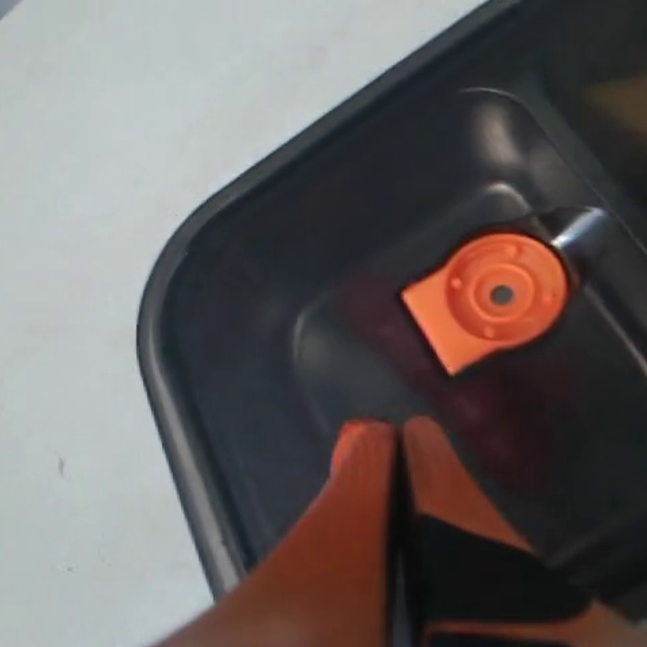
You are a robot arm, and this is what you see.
### What would you say the width of the orange seal is? No need to be exact. Write numbers in words.
Thirty-six millimetres

### How far away from the viewer does the orange seal sit? No need to be exact. Write numbers in words.
One hundred fifty-seven millimetres

